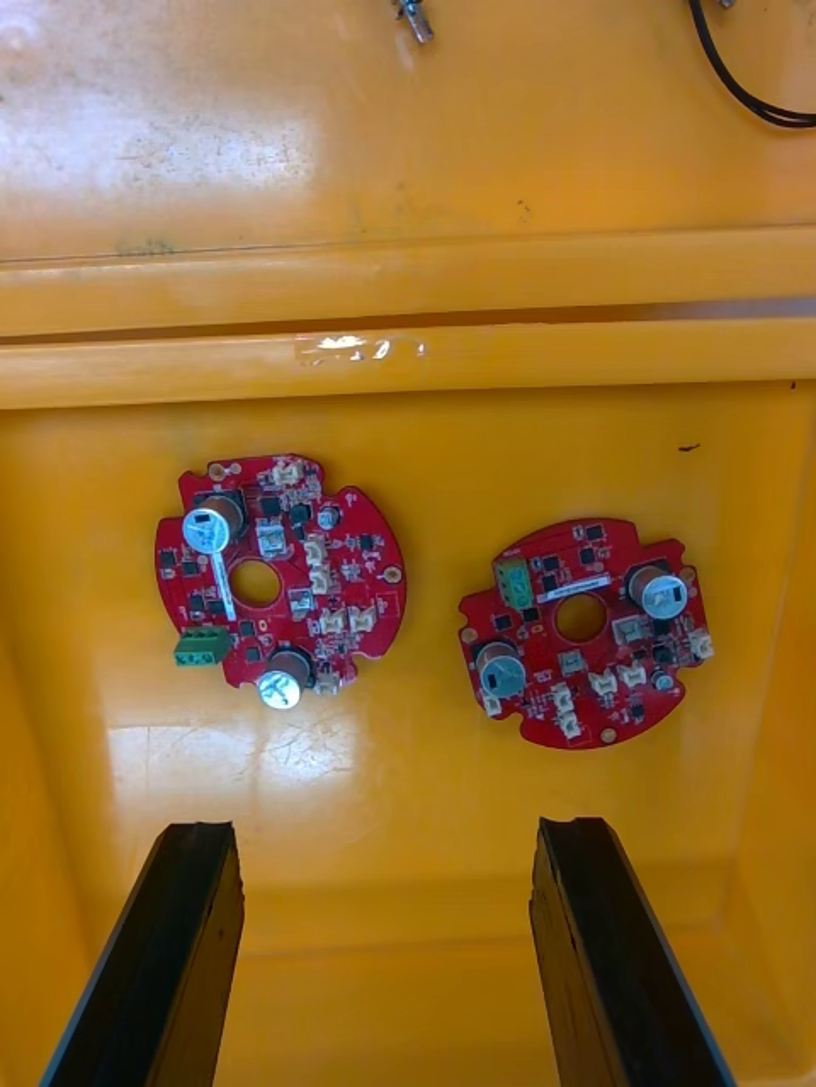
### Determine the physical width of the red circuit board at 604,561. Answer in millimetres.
About 91 mm

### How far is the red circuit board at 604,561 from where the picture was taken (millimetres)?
About 248 mm

